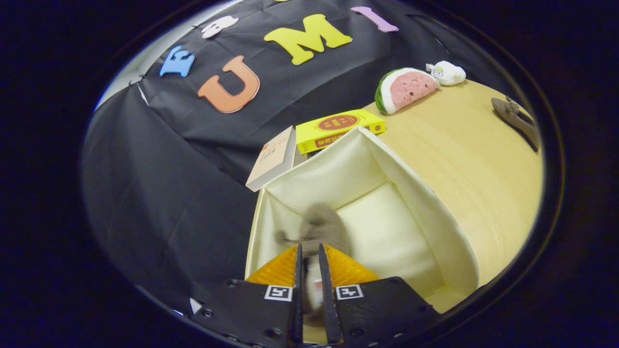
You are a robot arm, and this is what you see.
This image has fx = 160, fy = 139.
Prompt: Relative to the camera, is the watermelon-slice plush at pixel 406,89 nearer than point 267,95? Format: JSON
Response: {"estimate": true}

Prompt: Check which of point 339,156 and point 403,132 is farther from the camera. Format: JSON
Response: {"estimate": "point 403,132"}

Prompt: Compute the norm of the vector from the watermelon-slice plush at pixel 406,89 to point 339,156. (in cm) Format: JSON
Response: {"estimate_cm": 43.8}

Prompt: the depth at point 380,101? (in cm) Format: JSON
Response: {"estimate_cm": 44.2}

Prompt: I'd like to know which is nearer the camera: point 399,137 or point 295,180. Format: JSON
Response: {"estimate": "point 295,180"}

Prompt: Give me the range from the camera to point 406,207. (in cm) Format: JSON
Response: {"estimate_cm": 23.2}

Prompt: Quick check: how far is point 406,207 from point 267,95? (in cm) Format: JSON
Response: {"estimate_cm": 75.8}

